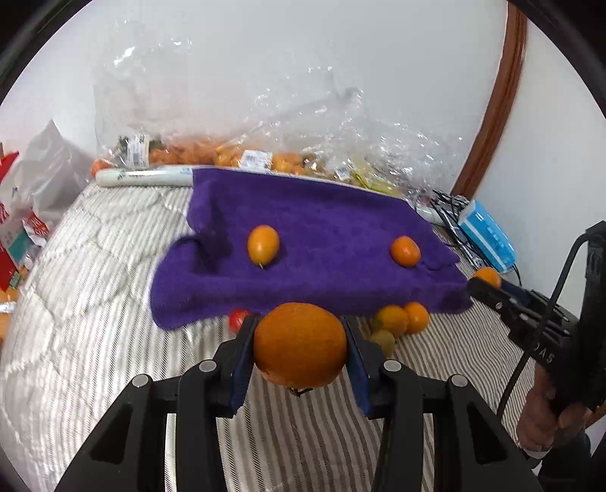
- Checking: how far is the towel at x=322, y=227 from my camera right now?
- Approximately 313 millimeters.
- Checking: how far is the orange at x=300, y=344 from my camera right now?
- Approximately 88 millimeters.
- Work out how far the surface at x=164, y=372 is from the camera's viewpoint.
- Approximately 141 millimeters.
